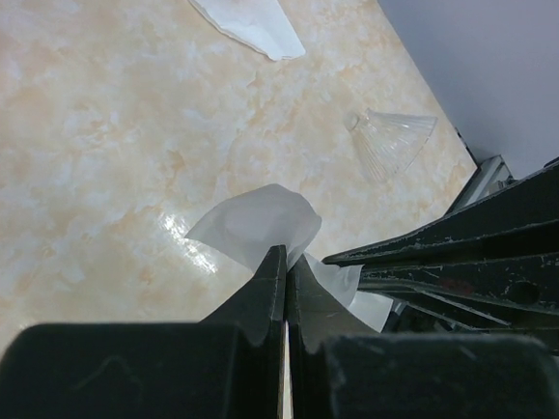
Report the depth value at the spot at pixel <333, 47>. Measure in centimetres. 50.9 centimetres
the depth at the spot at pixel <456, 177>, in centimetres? 59.5 centimetres
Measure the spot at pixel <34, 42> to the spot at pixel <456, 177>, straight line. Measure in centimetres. 56.9 centimetres
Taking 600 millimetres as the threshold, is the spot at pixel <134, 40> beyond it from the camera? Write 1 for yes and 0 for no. 0
